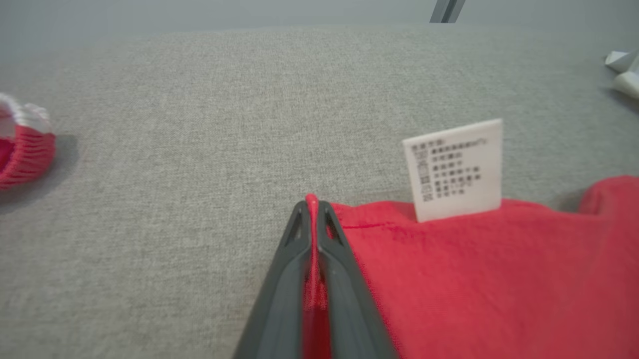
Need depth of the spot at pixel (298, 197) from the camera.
~4.3 in
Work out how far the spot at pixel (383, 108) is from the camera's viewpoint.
~5.6 in
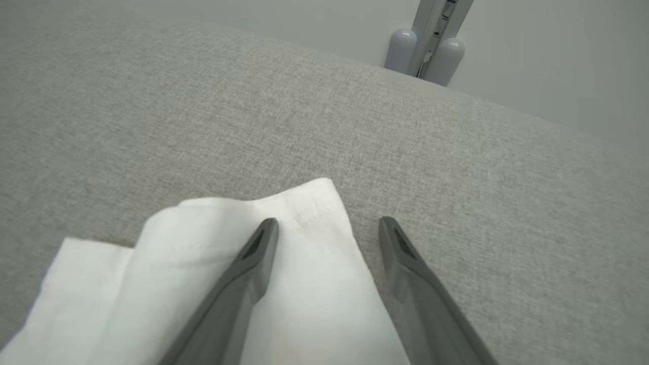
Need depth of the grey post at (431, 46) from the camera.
~14.1 in
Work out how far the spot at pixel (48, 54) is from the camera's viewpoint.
~6.8 in
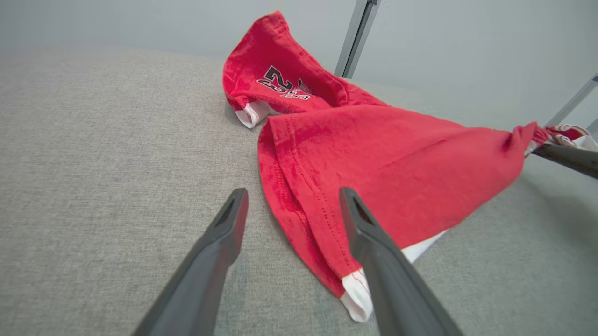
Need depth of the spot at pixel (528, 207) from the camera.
~9.3 in
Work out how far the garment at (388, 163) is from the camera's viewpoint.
~7.0 in
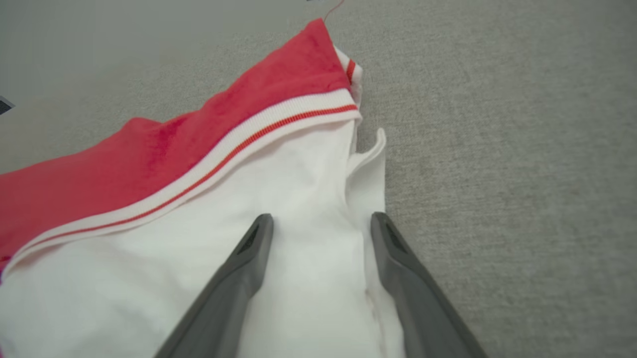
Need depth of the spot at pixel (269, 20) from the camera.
~9.3 in
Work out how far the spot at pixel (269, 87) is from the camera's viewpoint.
~4.4 in
